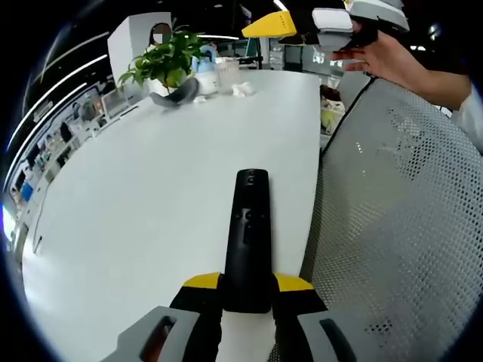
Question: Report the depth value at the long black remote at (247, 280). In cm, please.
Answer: 9.8 centimeters

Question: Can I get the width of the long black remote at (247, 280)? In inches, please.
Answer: 1.3 inches

